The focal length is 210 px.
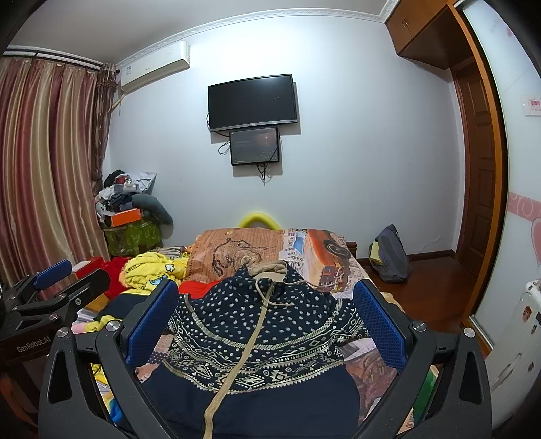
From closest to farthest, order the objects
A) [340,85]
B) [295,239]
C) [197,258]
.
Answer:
1. [197,258]
2. [295,239]
3. [340,85]

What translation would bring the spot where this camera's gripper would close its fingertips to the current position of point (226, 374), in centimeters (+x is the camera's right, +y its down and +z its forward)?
(-6.6, 22.5, 16.0)

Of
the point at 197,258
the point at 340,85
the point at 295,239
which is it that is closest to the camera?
the point at 197,258

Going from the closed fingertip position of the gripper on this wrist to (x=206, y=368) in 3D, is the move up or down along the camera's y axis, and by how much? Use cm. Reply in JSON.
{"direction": "down", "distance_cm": 22.6}

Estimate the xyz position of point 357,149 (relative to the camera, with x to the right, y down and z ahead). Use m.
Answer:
(0.756, -0.602, 1.493)

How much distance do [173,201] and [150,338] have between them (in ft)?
6.460

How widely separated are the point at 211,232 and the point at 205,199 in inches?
33.83

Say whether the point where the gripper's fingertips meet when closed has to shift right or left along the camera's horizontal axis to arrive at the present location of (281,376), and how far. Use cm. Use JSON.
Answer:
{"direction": "right", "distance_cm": 2.9}

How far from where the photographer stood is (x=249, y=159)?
157.3 cm

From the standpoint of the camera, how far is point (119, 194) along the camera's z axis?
1.492 meters

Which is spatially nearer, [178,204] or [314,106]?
[314,106]

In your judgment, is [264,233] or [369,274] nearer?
[264,233]

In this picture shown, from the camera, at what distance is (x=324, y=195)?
1.641 metres

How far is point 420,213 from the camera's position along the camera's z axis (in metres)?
1.538

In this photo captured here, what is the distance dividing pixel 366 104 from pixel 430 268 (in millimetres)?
1607

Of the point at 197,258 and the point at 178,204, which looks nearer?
the point at 197,258

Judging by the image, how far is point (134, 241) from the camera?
150.9cm

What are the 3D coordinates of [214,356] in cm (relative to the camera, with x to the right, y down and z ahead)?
(-9.6, 26.0, 34.1)

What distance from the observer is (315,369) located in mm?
287

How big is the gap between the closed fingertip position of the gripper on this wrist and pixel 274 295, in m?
0.470

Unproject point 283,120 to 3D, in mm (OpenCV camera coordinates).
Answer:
(154, -797, 1454)

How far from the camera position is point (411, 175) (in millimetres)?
1464

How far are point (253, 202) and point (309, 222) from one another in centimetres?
49.6

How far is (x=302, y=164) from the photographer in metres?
1.597

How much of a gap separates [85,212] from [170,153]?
100.2 cm

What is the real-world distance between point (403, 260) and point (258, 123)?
1599mm

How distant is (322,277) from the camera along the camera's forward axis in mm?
744
